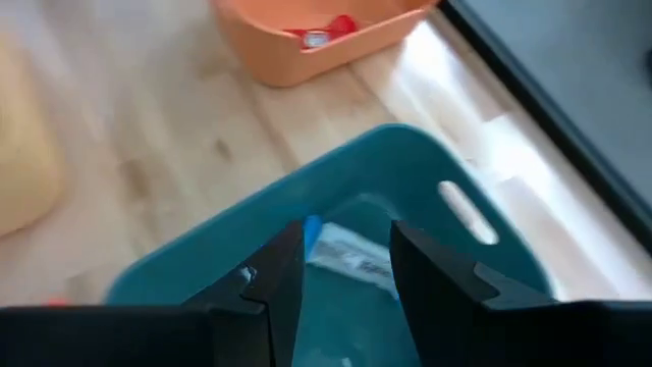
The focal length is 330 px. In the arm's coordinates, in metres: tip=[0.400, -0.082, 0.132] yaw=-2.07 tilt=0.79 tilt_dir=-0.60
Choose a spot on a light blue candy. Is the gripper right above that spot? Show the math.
Light blue candy: at (350, 259)
Going straight down, the gripper lands at: (321, 286)
Error right in the picture ≈ 0.019 m
Error up in the picture ≈ 0.016 m
Picture right, in the arm's axes = (cos(yaw), sin(yaw)) = (cos(-2.07), sin(-2.07)) = (-0.479, -0.878)
Picture up, in the arm's axes = (-sin(yaw), cos(yaw)) = (0.878, -0.479)
Move = error right * picture right + error up * picture up = 0.019 * (-0.479, -0.878) + 0.016 * (0.878, -0.479) = (0.005, -0.024) m
Goal = tip + move = (0.400, -0.082) + (0.005, -0.024) = (0.405, -0.106) m
Length of the move = sqrt(0.005^2 + (-0.024)^2) = 0.025 m
Lined up (within 0.02 m)? 0.025 >= 0.02, so no
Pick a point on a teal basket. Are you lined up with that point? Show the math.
Teal basket: at (409, 174)
Going straight down, the gripper lands at: (321, 286)
Error right in the picture ≈ 0.055 m
Error up in the picture ≈ 0.068 m
Picture right, in the arm's axes = (cos(yaw), sin(yaw)) = (cos(-2.07), sin(-2.07)) = (-0.479, -0.878)
Picture up, in the arm's axes = (-sin(yaw), cos(yaw)) = (0.878, -0.479)
Move = error right * picture right + error up * picture up = 0.055 * (-0.479, -0.878) + 0.068 * (0.878, -0.479) = (0.033, -0.081) m
Goal = tip + move = (0.400, -0.082) + (0.033, -0.081) = (0.433, -0.163) m
Length of the move = sqrt(0.033^2 + (-0.081)^2) = 0.087 m
Lined up (within 0.02 m)? 0.087 >= 0.02, so no
